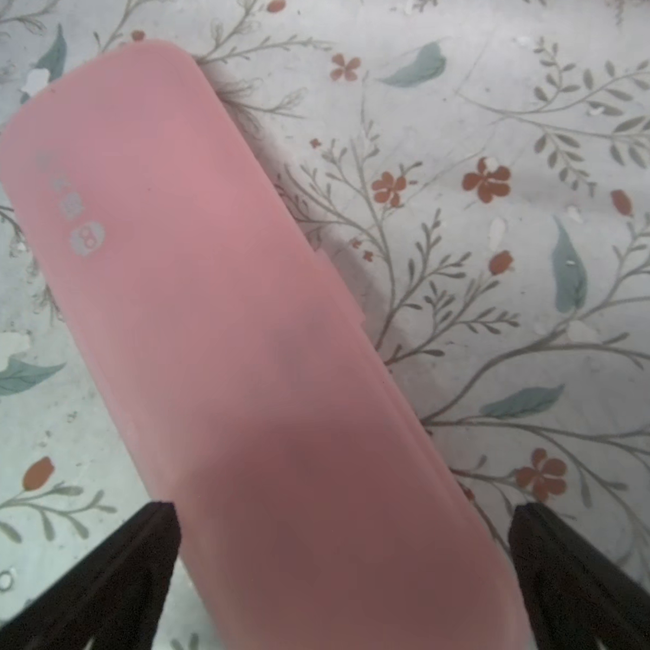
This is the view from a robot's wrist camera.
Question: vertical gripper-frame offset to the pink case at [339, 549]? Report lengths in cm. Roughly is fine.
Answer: down 2

